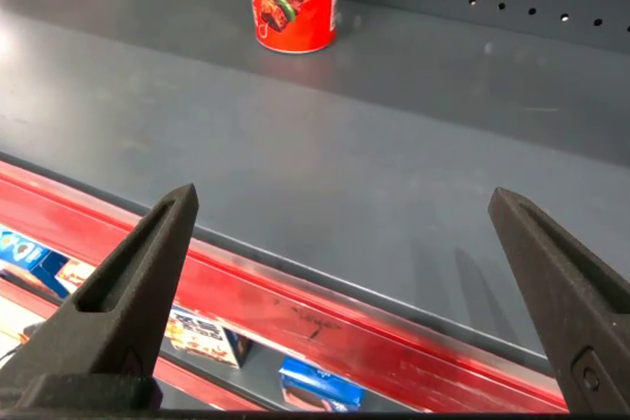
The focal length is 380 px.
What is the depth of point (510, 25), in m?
0.382
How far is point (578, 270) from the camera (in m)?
0.091
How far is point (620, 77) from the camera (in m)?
0.332
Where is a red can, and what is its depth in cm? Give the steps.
Pixel: (295, 23)
Edge pixels: (254, 26), (334, 26)
Span in the image = 334 − 254 = 80 px
Real span ≈ 7.1 cm
Depth = focal length × real span ÷ span in the image = 380 × 7.1 ÷ 80 = 33.7 cm
